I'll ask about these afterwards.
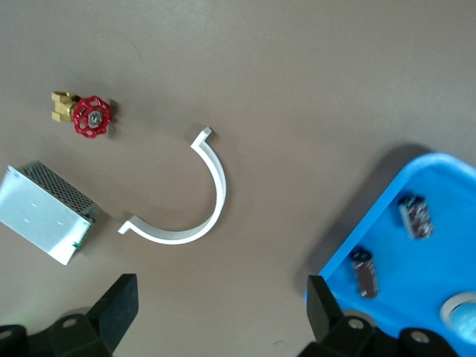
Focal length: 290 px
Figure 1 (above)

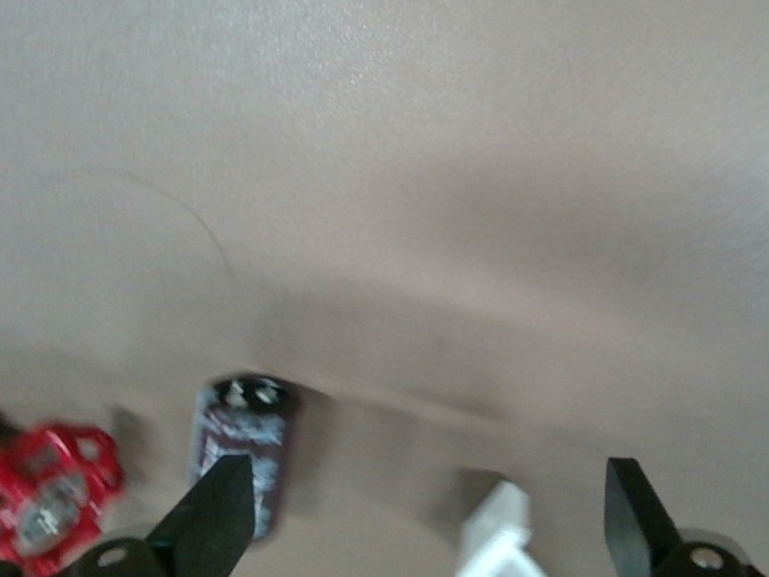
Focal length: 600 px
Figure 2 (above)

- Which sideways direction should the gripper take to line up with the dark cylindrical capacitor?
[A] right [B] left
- [B]
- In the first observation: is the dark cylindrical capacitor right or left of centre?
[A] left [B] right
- [B]
